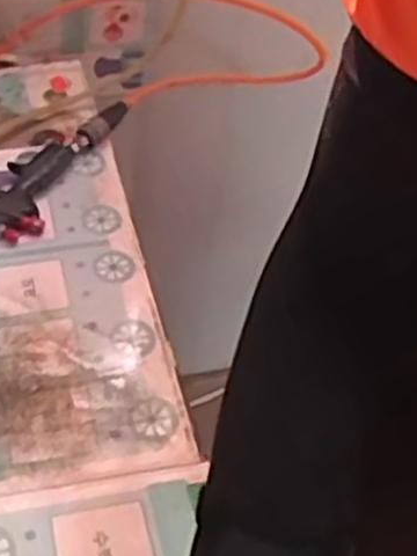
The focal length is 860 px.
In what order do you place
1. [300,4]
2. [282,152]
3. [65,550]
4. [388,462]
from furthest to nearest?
1. [282,152]
2. [300,4]
3. [65,550]
4. [388,462]

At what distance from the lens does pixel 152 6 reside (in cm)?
94.3

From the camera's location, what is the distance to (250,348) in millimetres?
475

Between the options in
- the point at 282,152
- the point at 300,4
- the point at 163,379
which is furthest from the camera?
the point at 282,152

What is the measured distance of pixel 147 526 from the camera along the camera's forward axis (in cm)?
64.3

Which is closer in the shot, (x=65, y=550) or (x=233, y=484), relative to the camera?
(x=233, y=484)

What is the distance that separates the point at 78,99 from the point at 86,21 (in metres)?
0.097

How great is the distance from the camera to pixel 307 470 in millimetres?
477

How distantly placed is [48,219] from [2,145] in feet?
0.357

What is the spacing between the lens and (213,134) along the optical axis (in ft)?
4.132

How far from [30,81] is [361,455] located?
60.6 cm

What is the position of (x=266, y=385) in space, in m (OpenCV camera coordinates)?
(0.030, 0.056, 0.477)

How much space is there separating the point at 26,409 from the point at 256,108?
0.710m

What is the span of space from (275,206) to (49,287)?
0.710 metres

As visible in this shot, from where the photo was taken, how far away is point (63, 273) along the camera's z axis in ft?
2.548

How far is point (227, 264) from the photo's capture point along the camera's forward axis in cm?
144.5

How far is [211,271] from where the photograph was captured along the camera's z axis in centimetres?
143.8

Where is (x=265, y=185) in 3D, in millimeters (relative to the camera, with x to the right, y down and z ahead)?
(91, -148, 1379)

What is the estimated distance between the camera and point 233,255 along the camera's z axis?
1.440 meters

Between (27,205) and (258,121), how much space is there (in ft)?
1.859

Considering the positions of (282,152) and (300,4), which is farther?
(282,152)

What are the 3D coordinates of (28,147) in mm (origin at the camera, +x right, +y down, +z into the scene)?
(-182, -132, 853)
